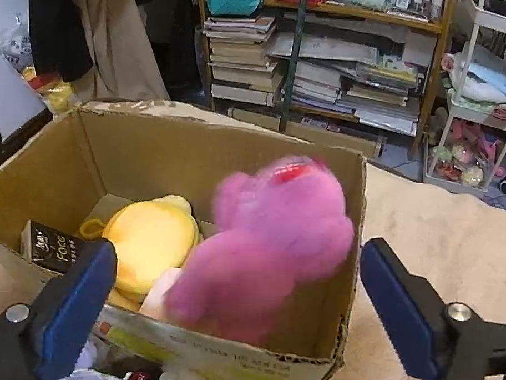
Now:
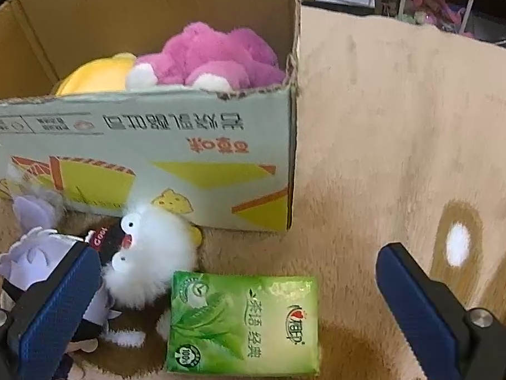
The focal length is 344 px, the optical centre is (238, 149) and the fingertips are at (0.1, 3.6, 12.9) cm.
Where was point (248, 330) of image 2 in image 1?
out of view
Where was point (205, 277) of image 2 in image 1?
out of view
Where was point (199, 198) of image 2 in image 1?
[233, 379]
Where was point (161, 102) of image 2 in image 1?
[226, 344]
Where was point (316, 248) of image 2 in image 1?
out of view
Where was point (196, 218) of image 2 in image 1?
out of view
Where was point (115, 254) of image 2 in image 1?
out of view
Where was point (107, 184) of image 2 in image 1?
[153, 350]
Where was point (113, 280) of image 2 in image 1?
out of view
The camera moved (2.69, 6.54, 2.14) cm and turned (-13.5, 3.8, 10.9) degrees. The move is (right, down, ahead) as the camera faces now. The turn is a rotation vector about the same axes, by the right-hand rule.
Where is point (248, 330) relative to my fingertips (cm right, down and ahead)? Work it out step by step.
Same point in image 1: out of view, so can't triangulate
Depth by eye ≈ 14.5 cm
Right of the camera ≈ 0.5 cm
Down from the camera ≈ 8.5 cm
From the fingertips = (right, down, depth) - fingertips = (0.5, 8.5, 14.5) - (0.1, 3.6, 12.9) = (0.4, 4.9, 1.6) cm
Would the fingertips close on that exact spot? no
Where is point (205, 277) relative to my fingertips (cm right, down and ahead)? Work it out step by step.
Same point in image 1: out of view, so can't triangulate
Depth by eye ≈ 16.1 cm
Right of the camera ≈ -1.7 cm
Down from the camera ≈ 6.3 cm
From the fingertips = (right, down, depth) - fingertips = (-1.7, 6.3, 16.1) - (0.1, 3.6, 12.9) = (-1.8, 2.7, 3.2) cm
Would the fingertips close on that exact spot? no
